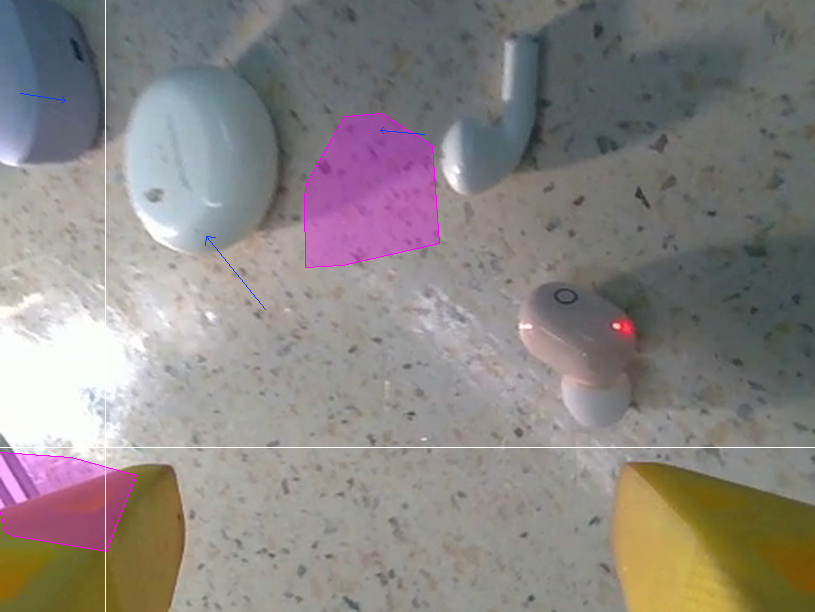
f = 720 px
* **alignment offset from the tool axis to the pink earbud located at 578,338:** right 3 cm; up 0 cm
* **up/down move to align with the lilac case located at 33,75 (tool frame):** up 2 cm
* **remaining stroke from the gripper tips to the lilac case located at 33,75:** 15 cm
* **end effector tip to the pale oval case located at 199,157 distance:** 11 cm
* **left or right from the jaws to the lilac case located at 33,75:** left
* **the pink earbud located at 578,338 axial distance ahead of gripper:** 4 cm
